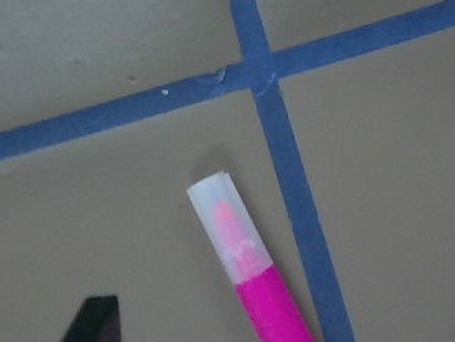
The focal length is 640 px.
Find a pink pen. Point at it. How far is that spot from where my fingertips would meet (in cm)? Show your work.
Where the fingertips would meet: pixel (310, 308), depth: about 16.0 cm
Pink pen: pixel (280, 326), depth: about 20.6 cm
Ahead = object depth - fingertip depth = 20.6 - 16.0 = 4.6 cm
Right of the fingertips: about -0.6 cm
Down from the fingertips: about 2.2 cm
Distance = sqrt(ahead^2 + right^2 + down^2) = sqrt(4.6^2 + (-0.6)^2 + 2.2^2) = 5.1 cm
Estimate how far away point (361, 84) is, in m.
0.230
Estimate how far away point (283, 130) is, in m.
0.229
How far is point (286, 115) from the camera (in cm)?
23.0
